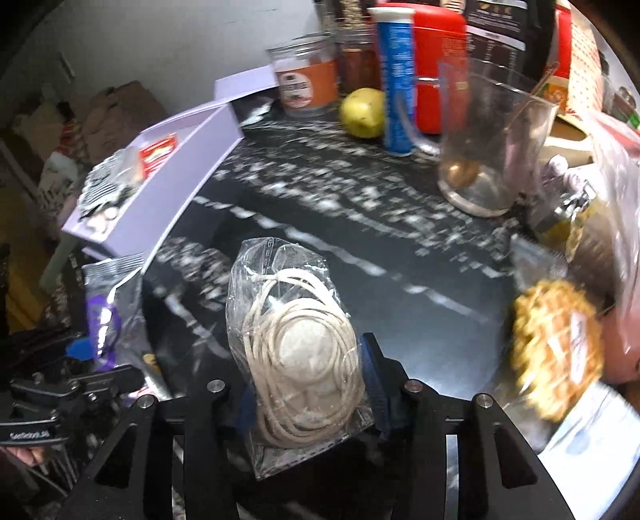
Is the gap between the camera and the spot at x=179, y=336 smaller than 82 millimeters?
Nope.
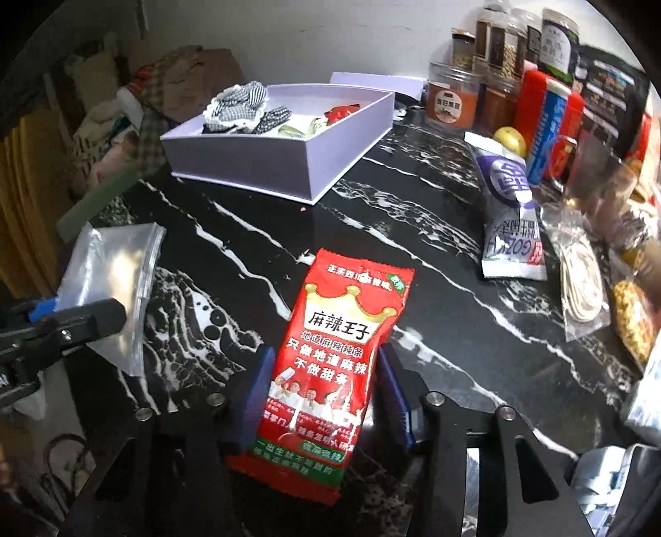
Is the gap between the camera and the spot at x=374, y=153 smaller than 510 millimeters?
Yep.
